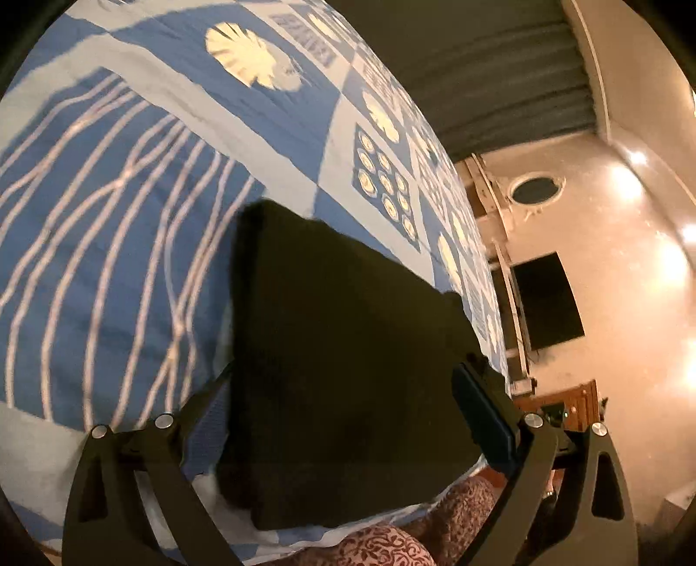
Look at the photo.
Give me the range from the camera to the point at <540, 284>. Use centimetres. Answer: around 190.4 centimetres
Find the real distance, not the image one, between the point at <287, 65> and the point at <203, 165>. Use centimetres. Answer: around 22.8 centimetres
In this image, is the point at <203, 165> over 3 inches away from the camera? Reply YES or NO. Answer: YES
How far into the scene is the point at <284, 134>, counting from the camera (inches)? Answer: around 7.5 inches
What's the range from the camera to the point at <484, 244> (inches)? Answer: around 95.2 inches
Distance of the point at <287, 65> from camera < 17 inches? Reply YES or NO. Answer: YES
